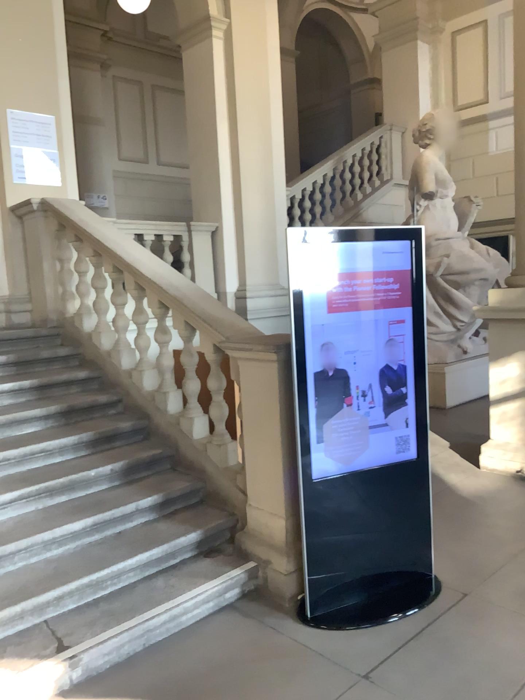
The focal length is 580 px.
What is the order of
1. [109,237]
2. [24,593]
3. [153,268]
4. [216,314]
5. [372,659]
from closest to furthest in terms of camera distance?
[372,659] → [24,593] → [216,314] → [153,268] → [109,237]

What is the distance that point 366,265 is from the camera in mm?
2820

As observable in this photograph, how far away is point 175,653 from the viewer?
2.51 m

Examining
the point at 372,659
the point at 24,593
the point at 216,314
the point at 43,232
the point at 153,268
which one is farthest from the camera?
the point at 43,232

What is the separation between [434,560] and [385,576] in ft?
1.43

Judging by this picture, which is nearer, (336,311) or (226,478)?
(336,311)

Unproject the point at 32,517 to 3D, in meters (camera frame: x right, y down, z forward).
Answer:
(-1.18, 0.90, 3.01)

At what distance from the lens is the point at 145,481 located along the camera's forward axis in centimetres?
348

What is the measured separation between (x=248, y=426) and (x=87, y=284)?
2.17 metres

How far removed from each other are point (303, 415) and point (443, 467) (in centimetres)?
247

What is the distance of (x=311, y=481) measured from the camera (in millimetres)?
2732

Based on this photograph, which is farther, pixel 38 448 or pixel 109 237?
pixel 109 237

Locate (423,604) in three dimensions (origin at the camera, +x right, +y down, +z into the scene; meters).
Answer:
(0.77, 1.24, 2.78)

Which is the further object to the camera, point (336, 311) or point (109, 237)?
point (109, 237)

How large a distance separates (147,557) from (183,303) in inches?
56.0

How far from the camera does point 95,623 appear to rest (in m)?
2.53

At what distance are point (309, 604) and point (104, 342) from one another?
252 centimetres

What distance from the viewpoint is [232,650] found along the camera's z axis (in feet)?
8.24

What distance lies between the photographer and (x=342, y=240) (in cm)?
274

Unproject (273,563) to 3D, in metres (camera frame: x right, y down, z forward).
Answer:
(0.06, 1.12, 2.95)

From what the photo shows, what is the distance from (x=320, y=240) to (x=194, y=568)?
1.76 metres

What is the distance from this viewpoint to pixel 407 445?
2998 millimetres

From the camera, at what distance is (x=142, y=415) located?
159 inches
